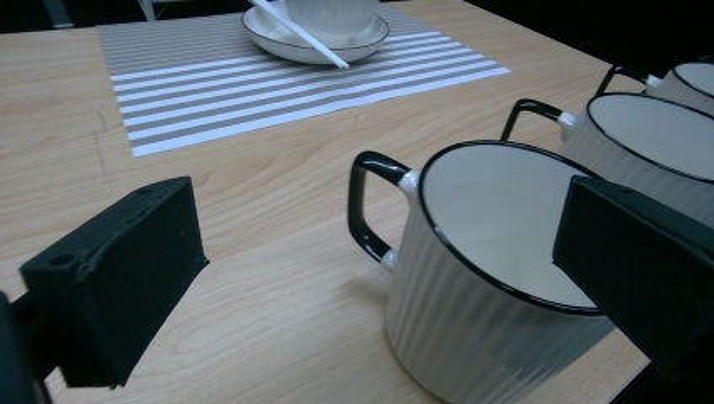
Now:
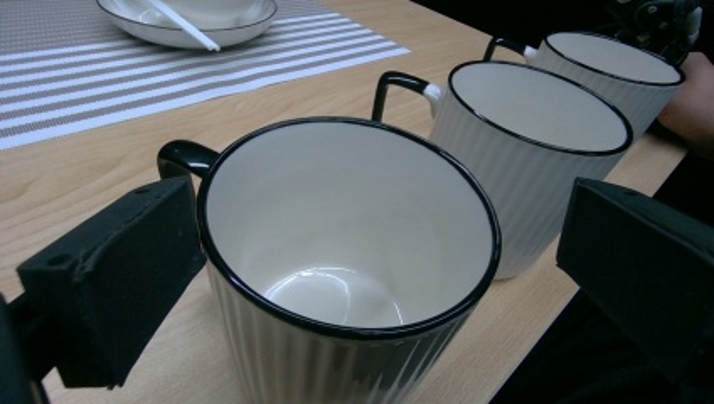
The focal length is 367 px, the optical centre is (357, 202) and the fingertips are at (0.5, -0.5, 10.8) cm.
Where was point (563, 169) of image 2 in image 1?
[704, 197]
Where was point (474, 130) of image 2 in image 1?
[615, 157]
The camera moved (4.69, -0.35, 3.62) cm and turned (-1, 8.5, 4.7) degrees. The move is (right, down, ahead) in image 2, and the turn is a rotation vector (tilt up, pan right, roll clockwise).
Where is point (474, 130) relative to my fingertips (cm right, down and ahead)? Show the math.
In image 1: (615, 157)
Lens distortion: small
With the camera's turn undone = (615, 157) rotated by (1, -8.5, -4.7) degrees = (537, 137)
Shift in x = 537 - 474 = 63 px
Pixels from centre = 537 - 357 = 180 px
Depth = (focal length * move right - pixels from centre * move ahead) / shift = (367 * 4.69 - 180 * 3.62) / 63 = (1721.23 - 651.6) / 63 = 1069.63 / 63 = 17.0 cm
Right of the camera = (x - centre x) * depth / focal length = (474 - 357) * 17.0 / 367 = 5.4 cm
Down from the camera = (y - centre y) * depth / focal length = (130 - 202) * 17.0 / 367 = -3.3 cm
From the fingertips = (right, down, depth) - fingertips = (5.4, -3.3, 17.0) - (0.5, -0.5, 10.8) = (4.9, -2.8, 6.2) cm
Between the fingers? no
